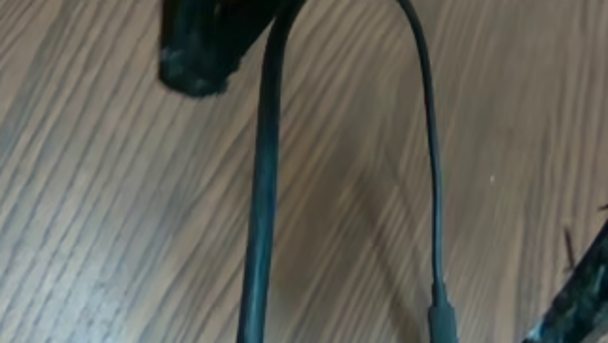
Of the spot at (366,330) and the spot at (146,25), the one farther from the camera is the spot at (146,25).
The z-distance from the camera to the spot at (461,224) is 33.7 centimeters.
Looking through the camera, the spot at (389,90) is about 36.5 centimeters away.
The distance from the camera to the spot at (55,226) is 28.4 centimeters.
The spot at (516,209) lies at roughly 34.9 centimeters from the camera.
